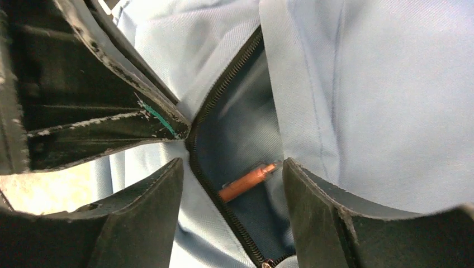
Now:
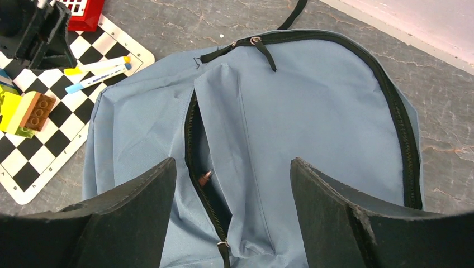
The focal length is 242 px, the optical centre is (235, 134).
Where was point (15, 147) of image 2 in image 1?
hidden
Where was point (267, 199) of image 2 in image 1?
hidden
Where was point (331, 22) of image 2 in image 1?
out of view
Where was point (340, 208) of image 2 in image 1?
on the gripper
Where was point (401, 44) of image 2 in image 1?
out of view
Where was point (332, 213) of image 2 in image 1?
on the gripper
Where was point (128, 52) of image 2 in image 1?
out of view
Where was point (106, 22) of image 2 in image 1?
out of view
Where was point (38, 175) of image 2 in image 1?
hidden
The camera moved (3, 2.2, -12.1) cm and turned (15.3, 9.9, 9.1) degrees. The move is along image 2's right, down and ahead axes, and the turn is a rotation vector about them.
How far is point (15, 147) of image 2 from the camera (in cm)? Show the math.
Same point in image 1: hidden, so can't triangulate
Estimated depth ≈ 42.2 cm
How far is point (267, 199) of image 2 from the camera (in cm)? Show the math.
Same point in image 1: hidden, so can't triangulate
Estimated depth ≈ 28.2 cm
